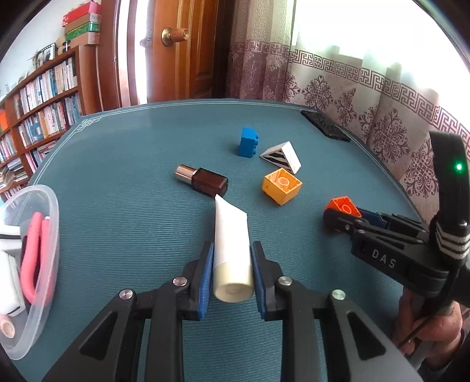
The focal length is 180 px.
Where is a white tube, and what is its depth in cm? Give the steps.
Location: (231, 235)
Endpoints: (214, 248), (249, 248)
Apparent span = 249 - 214 = 35 px
Actual span ≈ 2.3 cm
Distance from the camera = focal length * actual span / apparent span = 180 * 2.3 / 35 = 11.8 cm
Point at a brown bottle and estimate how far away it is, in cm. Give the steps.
Location: (205, 181)
Endpoints: (197, 191), (205, 168)
Apparent span = sqrt((205 - 197)^2 + (191 - 168)^2) = 24 px
Actual span ≈ 2.6 cm
Distance from the camera = focal length * actual span / apparent span = 180 * 2.6 / 24 = 19.5 cm
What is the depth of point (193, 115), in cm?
35.1
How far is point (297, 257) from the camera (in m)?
0.151
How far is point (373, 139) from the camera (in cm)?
34.0
